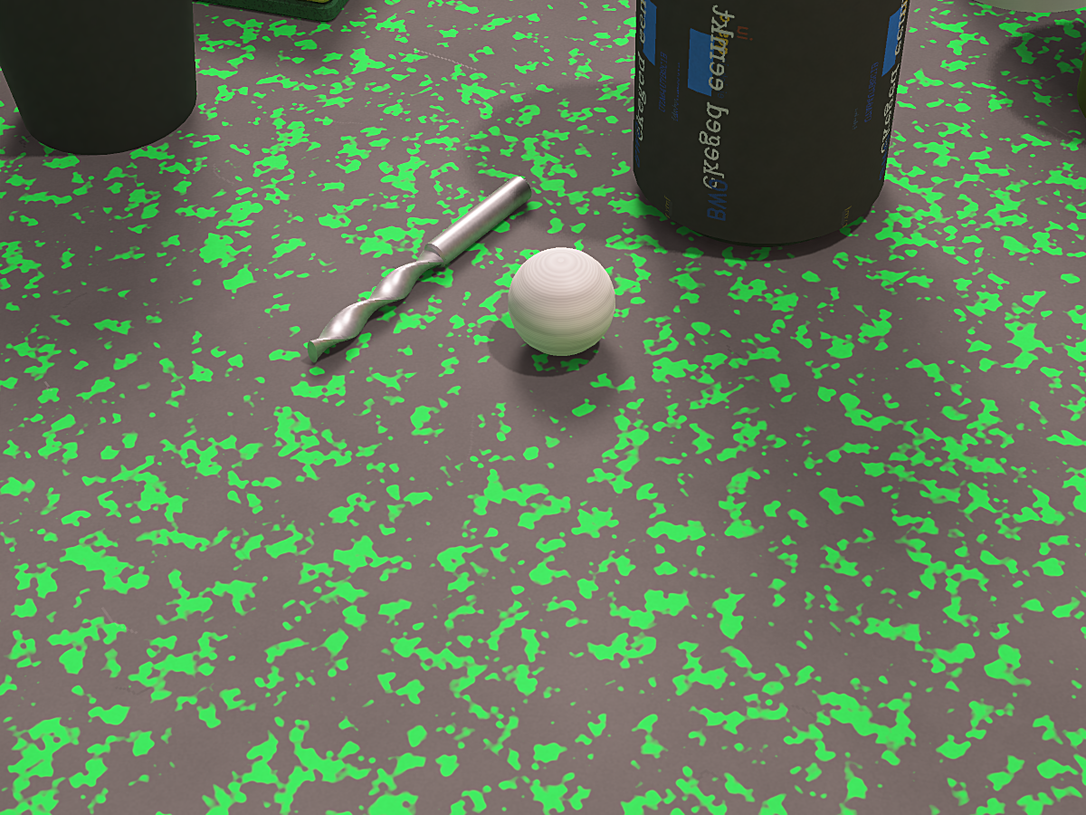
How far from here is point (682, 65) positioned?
1.391 feet

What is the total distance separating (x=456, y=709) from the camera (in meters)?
0.358

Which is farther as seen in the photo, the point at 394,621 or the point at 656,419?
the point at 656,419

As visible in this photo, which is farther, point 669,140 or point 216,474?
point 669,140

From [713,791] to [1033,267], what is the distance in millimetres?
178

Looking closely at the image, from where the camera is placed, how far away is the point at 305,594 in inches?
14.94

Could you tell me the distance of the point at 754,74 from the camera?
0.416 m

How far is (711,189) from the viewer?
1.451 ft

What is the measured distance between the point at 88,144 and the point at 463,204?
10.6 cm

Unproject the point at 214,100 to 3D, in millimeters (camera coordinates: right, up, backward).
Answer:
(-93, 87, -509)

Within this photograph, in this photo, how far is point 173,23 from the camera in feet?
1.563

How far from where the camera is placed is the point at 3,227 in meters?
0.470

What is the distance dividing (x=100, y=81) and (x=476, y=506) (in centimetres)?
16.7

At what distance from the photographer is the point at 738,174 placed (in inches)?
17.17

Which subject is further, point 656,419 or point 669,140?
point 669,140

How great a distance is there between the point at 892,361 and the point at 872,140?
57mm

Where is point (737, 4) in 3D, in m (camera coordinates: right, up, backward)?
(0.044, 0.091, -0.404)
